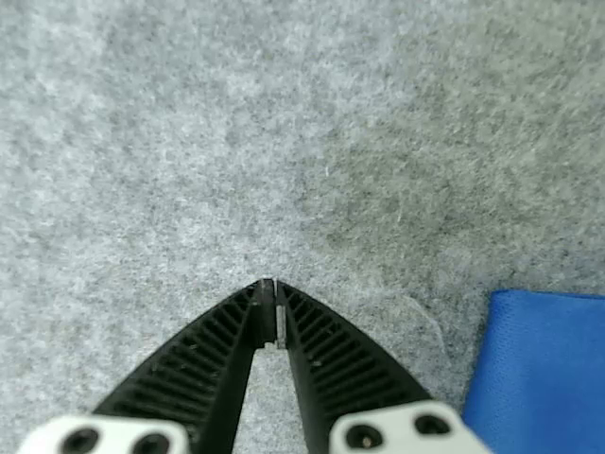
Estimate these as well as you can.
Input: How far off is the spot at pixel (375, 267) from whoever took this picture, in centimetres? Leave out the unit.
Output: 14.5
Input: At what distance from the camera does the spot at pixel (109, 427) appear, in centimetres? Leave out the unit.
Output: 7.3
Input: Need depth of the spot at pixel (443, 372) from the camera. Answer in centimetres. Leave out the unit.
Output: 16.3
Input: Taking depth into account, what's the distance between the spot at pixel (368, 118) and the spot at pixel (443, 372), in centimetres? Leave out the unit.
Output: 10.1
